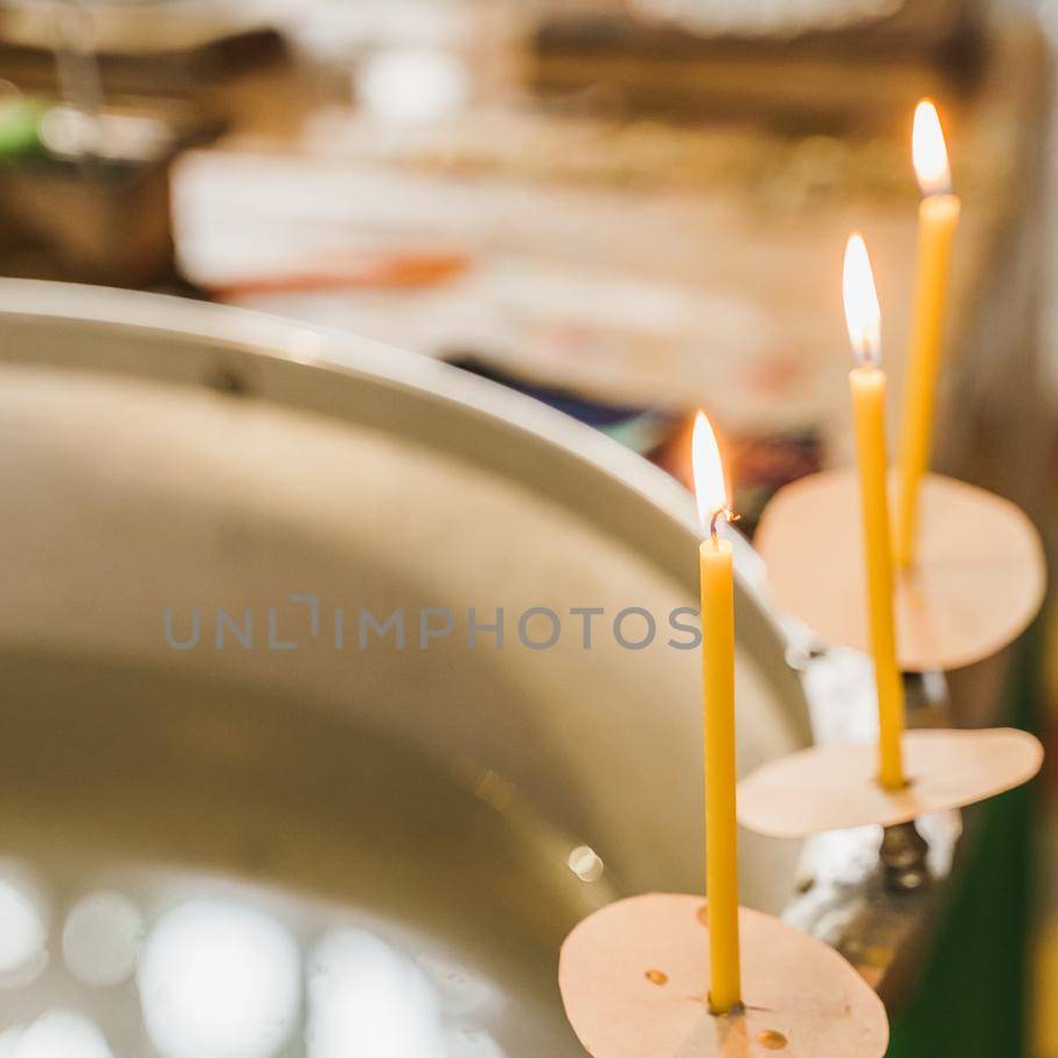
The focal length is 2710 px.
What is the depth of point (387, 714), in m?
0.897
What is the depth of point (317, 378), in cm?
91.5
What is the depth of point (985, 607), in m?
0.721
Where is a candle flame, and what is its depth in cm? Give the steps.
Location: (861, 303)
Endpoints: (854, 234), (870, 364)
Size in the image = sqrt((870 - 854)**2 + (364 - 234)**2) = 131 px
Real size ~ 3.1 cm
Depth = focal length * real size / size in the image = 2710 * 3.1 / 131 = 64.1 cm
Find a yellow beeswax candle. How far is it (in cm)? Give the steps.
Location: (721, 728)
Endpoints: (698, 413), (721, 1013)
Size in the image = sqrt((721 - 698)**2 + (1013 - 413)**2) = 600 px
Real size ~ 12.5 cm
Depth = focal length * real size / size in the image = 2710 * 12.5 / 600 = 56.5 cm
